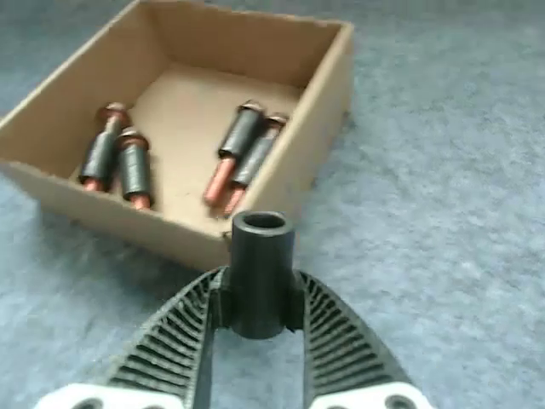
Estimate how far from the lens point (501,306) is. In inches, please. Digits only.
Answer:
6.7
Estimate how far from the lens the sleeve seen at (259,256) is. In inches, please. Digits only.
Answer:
4.0
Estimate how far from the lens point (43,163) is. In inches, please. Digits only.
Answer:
8.6
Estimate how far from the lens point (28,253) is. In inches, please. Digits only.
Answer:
8.5
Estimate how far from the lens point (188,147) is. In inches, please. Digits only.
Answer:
9.7
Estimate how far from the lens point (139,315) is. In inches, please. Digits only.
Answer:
7.4
